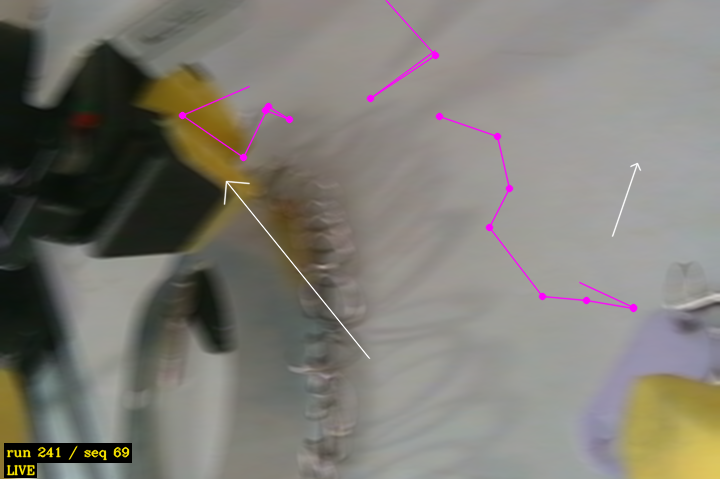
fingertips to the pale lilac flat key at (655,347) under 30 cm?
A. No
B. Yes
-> B.
